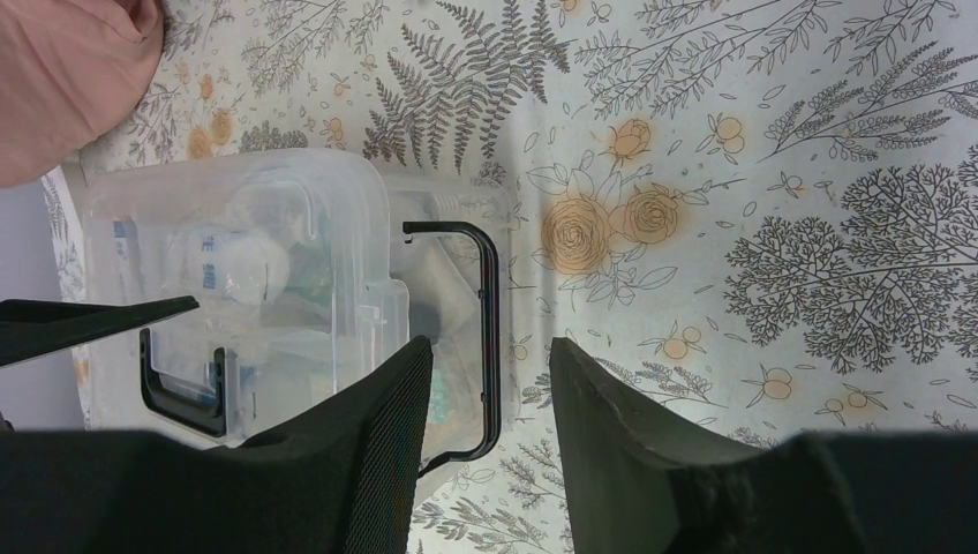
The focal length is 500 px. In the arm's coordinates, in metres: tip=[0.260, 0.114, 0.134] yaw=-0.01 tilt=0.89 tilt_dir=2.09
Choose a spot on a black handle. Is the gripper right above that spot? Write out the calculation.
Black handle: at (202, 416)
Where the gripper would land: (626, 288)
Gap right in the image ≈ -0.147 m
Gap up in the image ≈ -0.050 m
Image right, in the arm's axes = (cos(yaw), sin(yaw)) = (cos(-0.01), sin(-0.01)) = (1.000, -0.010)
Image up, in the arm's axes = (-sin(yaw), cos(yaw)) = (0.010, 1.000)
Move = gap right × image right + gap up × image up = -0.147 × (1.000, -0.010) + (-0.050) × (0.010, 1.000) = (-0.147, -0.049) m
Goal = tip + move = (0.260, 0.114) + (-0.147, -0.049) = (0.113, 0.065) m
Distance to move = √((-0.147)² + (-0.049)²) = 0.155 m
Lined up (within 0.02 m)? 0.155 ≥ 0.02, so no
